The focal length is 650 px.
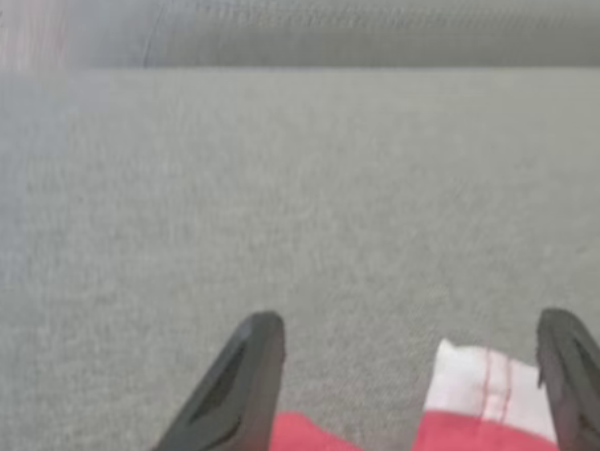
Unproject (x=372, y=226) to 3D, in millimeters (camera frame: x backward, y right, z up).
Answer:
(-224, 26, 0)

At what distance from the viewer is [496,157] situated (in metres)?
0.265

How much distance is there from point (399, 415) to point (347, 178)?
0.337 ft

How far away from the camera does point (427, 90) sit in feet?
1.005

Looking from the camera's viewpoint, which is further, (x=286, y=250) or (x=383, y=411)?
(x=286, y=250)

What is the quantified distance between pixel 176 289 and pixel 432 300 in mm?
77

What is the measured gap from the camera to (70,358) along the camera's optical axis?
0.579 feet

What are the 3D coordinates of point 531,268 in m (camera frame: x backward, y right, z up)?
(-0.213, 0.080, -0.015)

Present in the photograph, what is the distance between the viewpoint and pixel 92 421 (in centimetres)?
16.4

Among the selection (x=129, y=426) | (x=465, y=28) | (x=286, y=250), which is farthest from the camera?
(x=465, y=28)

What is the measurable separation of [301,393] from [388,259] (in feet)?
0.198

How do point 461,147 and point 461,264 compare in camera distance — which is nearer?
point 461,264

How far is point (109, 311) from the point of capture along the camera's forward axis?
0.622ft

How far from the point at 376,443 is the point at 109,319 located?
0.082 meters

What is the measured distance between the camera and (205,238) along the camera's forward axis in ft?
0.704

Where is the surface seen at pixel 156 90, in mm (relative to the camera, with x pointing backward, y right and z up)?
(-282, -57, 54)

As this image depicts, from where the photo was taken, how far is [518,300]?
0.202 metres

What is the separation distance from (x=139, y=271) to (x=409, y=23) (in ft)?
1.131

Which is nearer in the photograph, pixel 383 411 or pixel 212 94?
pixel 383 411

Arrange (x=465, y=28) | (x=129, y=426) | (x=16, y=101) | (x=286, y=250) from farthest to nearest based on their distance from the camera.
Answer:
1. (x=465, y=28)
2. (x=16, y=101)
3. (x=286, y=250)
4. (x=129, y=426)

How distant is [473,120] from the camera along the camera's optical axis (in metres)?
0.287

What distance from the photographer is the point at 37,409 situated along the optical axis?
166mm

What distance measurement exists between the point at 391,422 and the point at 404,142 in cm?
13.4
